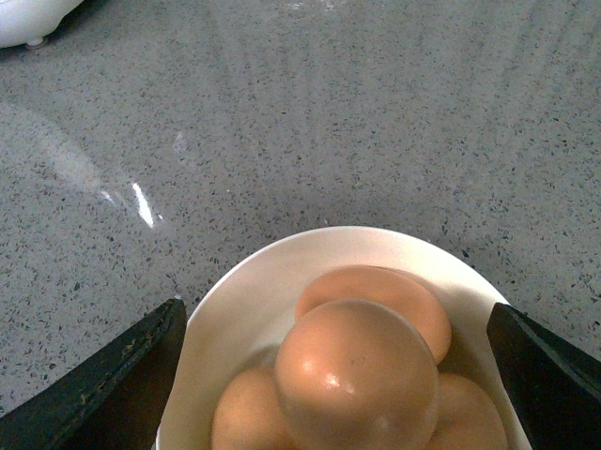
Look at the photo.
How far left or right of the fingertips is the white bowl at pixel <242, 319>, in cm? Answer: left: 3.0 centimetres
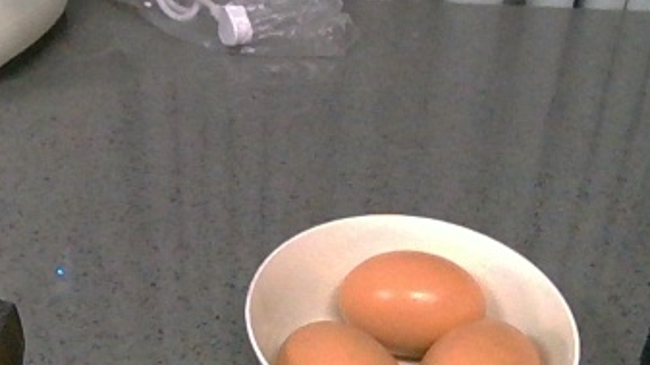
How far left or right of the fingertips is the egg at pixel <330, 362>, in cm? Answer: right: 1.6 centimetres
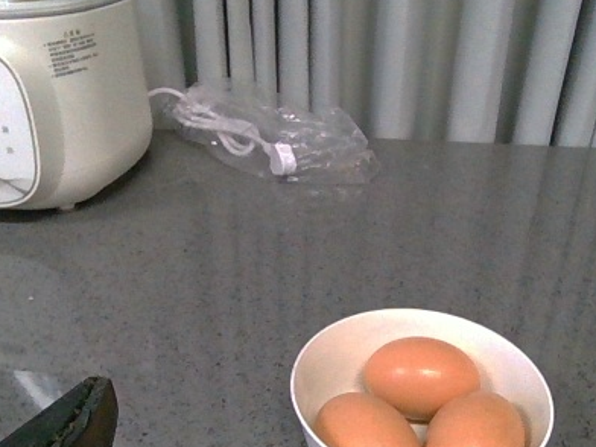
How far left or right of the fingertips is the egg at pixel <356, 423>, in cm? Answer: right: 1.5 centimetres
